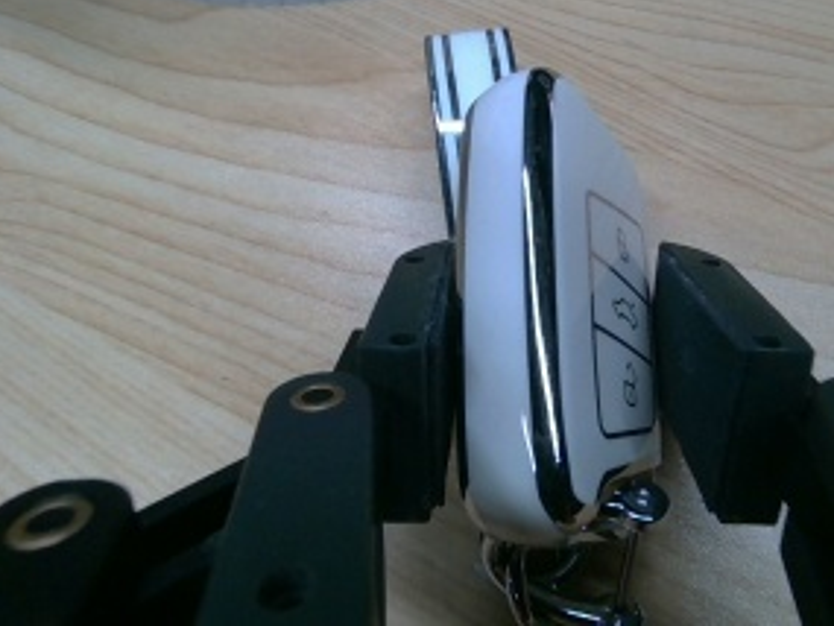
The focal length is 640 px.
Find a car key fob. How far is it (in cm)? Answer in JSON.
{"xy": [560, 410], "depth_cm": 7.2}
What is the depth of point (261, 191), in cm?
13.3
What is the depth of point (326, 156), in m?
0.137
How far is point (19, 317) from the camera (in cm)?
12.1
